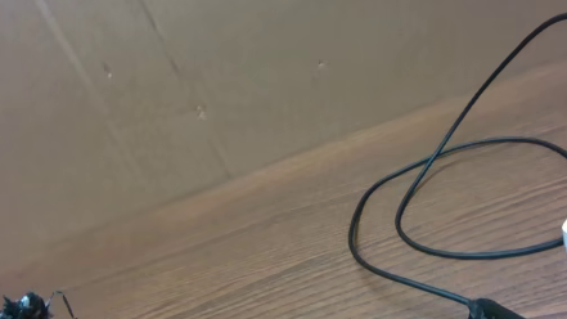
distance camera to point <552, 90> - 19.8 inches.
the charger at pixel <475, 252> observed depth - 13.3 inches.
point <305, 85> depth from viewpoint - 23.8 inches.
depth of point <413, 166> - 18.9 inches.
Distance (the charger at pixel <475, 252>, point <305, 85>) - 13.5 inches.
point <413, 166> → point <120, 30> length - 17.3 inches.
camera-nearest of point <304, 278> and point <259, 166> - Point <304, 278>.
